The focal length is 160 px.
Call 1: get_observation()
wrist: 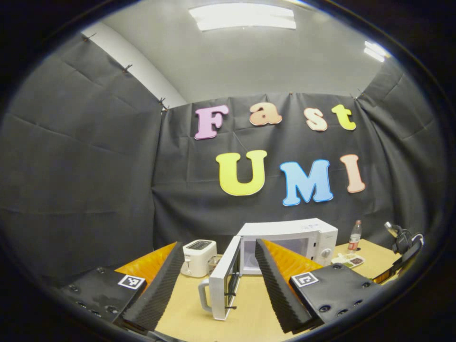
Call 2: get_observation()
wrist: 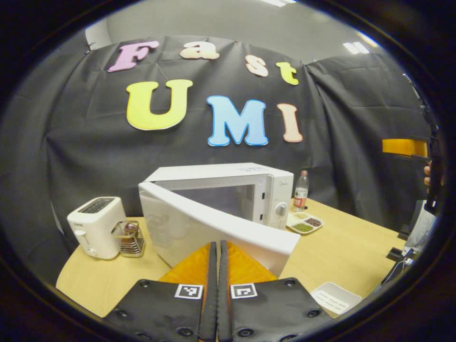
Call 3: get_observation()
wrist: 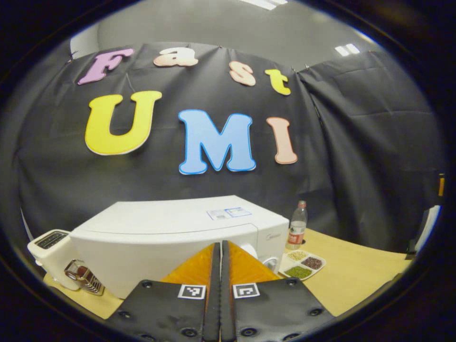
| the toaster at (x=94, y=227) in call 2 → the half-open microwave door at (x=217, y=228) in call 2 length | 371 millimetres. |
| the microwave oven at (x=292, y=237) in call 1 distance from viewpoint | 517 millimetres. |
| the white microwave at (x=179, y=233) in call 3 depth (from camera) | 225 millimetres. |
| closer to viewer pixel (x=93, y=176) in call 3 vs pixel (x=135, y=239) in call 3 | Pixel (x=135, y=239) in call 3. |
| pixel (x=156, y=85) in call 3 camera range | 548 millimetres. |
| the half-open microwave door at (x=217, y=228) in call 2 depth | 152 millimetres. |
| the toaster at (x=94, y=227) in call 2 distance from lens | 261 millimetres. |
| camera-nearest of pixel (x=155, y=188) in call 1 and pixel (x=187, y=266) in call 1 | Pixel (x=187, y=266) in call 1. |
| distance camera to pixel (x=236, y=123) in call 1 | 1126 millimetres. |
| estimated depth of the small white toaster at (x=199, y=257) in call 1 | 549 millimetres. |
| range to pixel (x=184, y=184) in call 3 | 596 millimetres. |
